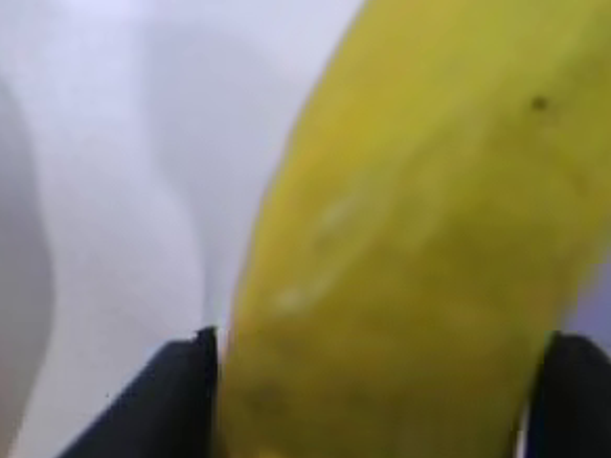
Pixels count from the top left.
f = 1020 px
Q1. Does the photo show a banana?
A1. Yes.

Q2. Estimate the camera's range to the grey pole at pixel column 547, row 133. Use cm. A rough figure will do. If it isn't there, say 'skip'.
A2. skip

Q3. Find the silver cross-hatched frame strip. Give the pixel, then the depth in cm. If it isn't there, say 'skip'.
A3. skip

